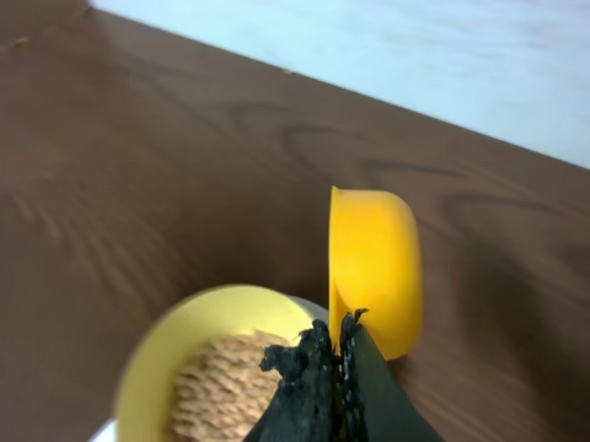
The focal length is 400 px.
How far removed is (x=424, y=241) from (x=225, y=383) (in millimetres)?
200

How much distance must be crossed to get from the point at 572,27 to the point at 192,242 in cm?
37.0

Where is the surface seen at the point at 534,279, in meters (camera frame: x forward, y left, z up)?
(0.303, -0.190, -0.046)

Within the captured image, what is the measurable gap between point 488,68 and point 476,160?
87 millimetres

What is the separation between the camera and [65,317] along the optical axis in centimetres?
36.5

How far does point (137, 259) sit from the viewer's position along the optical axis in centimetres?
39.1

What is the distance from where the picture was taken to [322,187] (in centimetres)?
40.5

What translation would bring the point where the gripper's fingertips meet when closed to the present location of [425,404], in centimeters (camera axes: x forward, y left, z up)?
(17.0, -8.2, -9.1)

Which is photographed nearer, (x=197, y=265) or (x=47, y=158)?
(x=197, y=265)

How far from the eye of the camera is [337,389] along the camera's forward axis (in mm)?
70

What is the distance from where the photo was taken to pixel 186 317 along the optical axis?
25.5 cm

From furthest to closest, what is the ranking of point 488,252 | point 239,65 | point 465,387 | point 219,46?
point 219,46
point 239,65
point 488,252
point 465,387

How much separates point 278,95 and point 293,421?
0.494 meters

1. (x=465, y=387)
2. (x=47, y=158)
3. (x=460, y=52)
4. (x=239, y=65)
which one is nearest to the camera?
(x=465, y=387)

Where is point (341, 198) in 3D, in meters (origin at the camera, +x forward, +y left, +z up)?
(0.137, -0.016, 0.008)

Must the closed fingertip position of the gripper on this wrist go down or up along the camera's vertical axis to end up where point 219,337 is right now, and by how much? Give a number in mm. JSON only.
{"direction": "down", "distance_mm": 43}

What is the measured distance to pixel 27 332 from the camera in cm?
36.3

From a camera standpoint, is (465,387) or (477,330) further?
(477,330)

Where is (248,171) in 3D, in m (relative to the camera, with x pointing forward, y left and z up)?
(0.439, 0.049, 0.054)

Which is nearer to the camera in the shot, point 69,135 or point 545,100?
point 545,100

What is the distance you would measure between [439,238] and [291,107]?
0.255 metres

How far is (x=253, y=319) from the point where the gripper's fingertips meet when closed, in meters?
0.176

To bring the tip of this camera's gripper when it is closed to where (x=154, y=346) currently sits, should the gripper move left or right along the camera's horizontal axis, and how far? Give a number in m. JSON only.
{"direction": "left", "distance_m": 0.091}

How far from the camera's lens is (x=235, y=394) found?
245mm

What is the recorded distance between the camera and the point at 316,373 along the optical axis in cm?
7.6

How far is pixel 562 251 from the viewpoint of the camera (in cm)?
31.3

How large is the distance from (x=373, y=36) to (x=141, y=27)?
1.568 feet
